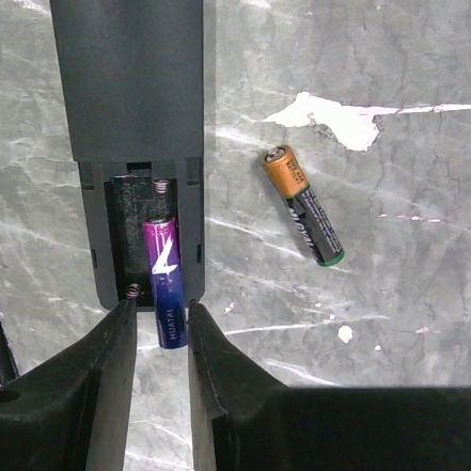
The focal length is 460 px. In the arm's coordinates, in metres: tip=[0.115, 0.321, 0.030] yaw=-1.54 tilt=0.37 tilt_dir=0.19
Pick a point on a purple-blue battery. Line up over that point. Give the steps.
Purple-blue battery: pixel (161, 240)
Going straight down, the gripper lands at: (160, 312)
Gap right in the picture ~ 0.001 m
Gap up in the picture ~ 0.023 m
Picture right, in the arm's axes = (cos(yaw), sin(yaw)) = (cos(-1.54), sin(-1.54)) = (0.031, -1.000)
Picture up, in the arm's axes = (-sin(yaw), cos(yaw)) = (1.000, 0.031)
Move = gap right * picture right + gap up * picture up = 0.001 * (0.031, -1.000) + 0.023 * (1.000, 0.031) = (0.023, 0.000) m
New position = tip + move = (0.115, 0.321) + (0.023, 0.000) = (0.138, 0.321) m
Distance to move = sqrt(0.023**2 + 0.000**2) = 0.023 m
Lined up before moving (within 0.02 m)? 0.023 >= 0.02, so no
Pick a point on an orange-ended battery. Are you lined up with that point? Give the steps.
Orange-ended battery: pixel (281, 165)
Going straight down, the gripper lands at: (160, 312)
Gap right in the picture ~ 0.035 m
Gap up in the picture ~ 0.046 m
Picture right, in the arm's axes = (cos(yaw), sin(yaw)) = (cos(-1.54), sin(-1.54)) = (0.031, -1.000)
Picture up, in the arm's axes = (-sin(yaw), cos(yaw)) = (1.000, 0.031)
Move = gap right * picture right + gap up * picture up = 0.035 * (0.031, -1.000) + 0.046 * (1.000, 0.031) = (0.047, -0.034) m
New position = tip + move = (0.115, 0.321) + (0.047, -0.034) = (0.162, 0.287) m
Distance to move = sqrt(0.047**2 + (-0.034)**2) = 0.058 m
Lined up (within 0.02 m)? 0.058 >= 0.02, so no
